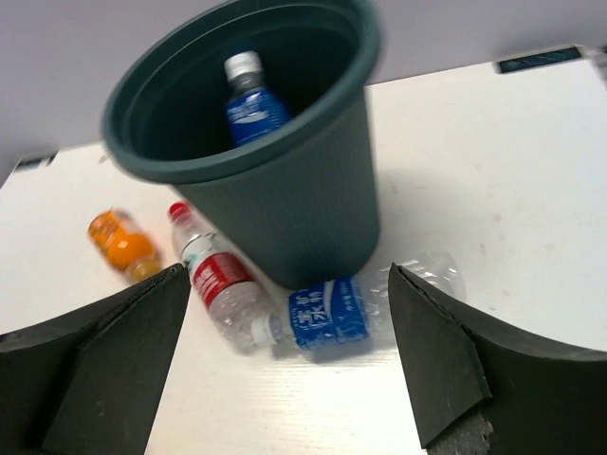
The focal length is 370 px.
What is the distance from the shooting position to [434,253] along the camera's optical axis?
0.41 meters

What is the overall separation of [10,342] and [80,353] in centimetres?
1.2

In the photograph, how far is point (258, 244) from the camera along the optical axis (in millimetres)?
339

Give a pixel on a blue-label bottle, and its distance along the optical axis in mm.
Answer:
(327, 316), 346 mm

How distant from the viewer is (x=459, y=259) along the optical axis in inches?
15.85

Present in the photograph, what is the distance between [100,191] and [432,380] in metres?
0.71

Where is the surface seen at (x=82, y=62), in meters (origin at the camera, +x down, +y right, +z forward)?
(-0.291, -0.377, 0.624)

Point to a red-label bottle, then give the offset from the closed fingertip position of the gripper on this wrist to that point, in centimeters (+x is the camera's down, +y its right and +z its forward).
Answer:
(213, 275), offset (3.0, -9.3, 26.2)

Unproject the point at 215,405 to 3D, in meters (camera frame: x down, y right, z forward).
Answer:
(0.183, -0.094, 0.392)

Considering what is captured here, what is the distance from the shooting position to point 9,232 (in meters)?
0.69

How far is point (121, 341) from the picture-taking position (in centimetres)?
9.5

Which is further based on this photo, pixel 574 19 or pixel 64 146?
pixel 64 146

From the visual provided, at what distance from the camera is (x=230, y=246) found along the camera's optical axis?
1.533 feet

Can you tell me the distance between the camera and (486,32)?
20.87 inches

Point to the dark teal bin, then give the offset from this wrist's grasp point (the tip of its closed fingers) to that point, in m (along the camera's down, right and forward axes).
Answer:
(295,209), offset (-0.035, 0.000, 0.142)

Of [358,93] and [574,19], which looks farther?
[574,19]

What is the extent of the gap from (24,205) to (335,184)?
72.6 centimetres

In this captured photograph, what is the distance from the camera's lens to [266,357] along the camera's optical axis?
40.5 centimetres

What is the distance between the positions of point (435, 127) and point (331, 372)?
1.180ft

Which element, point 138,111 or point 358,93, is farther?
point 138,111
